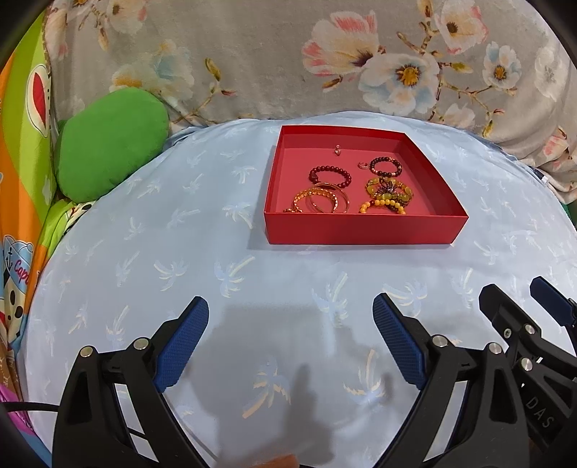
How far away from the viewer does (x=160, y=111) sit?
1.479 feet

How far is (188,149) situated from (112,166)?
18.6cm

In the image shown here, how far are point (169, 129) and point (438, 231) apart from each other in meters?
0.685

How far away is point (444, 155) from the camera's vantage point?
0.374m

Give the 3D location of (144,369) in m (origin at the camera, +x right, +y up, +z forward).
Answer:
(-0.048, -0.045, 0.052)

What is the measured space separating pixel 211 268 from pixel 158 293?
0.069 metres

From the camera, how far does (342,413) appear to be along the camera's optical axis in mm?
133

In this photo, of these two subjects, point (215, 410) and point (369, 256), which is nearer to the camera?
point (215, 410)

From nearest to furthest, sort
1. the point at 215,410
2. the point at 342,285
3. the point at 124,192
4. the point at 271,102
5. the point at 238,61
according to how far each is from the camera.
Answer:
the point at 215,410 < the point at 342,285 < the point at 124,192 < the point at 238,61 < the point at 271,102

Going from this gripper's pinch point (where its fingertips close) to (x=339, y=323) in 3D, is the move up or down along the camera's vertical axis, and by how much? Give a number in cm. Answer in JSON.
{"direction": "down", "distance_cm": 4.7}

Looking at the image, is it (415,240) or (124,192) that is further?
(124,192)

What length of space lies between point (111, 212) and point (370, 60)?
634mm

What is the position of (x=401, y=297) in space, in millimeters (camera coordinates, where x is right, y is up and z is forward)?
(114, -65, 197)

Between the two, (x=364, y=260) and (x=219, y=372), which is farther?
(x=364, y=260)

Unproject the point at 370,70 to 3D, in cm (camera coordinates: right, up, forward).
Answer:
(19.3, 38.8, 39.6)

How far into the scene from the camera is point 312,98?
48.3cm

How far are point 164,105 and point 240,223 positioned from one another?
503 millimetres

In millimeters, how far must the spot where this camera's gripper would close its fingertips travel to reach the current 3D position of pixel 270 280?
92

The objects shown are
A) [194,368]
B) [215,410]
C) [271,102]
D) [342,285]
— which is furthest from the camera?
[271,102]

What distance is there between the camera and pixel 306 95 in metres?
0.478

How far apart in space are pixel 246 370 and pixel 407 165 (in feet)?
1.329

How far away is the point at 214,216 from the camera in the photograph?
284mm

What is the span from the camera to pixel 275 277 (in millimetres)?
222

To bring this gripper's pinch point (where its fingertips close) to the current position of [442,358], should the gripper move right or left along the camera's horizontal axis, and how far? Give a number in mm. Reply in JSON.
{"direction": "right", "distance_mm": 54}

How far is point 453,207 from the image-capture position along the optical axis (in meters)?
0.230

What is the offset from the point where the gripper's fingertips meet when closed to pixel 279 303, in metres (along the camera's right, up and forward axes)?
(-0.009, -0.031, 0.073)

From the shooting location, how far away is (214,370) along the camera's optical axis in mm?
160
